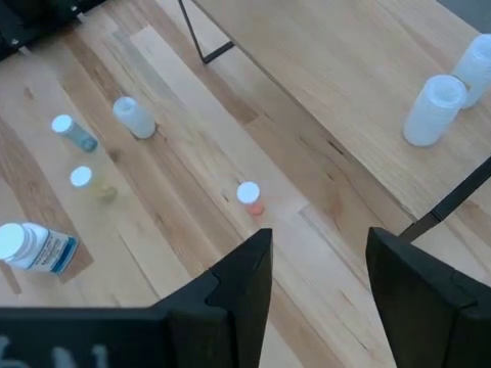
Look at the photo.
If I want the fingers aimed exactly at the white bottle at (34, 248), how do I shift them without going forward? A rough figure will do.

295 mm left; 140 mm down

In gripper-forward terms, how far away is the white bottle at (34, 248) from the tips? A rough figure will do.

223 mm

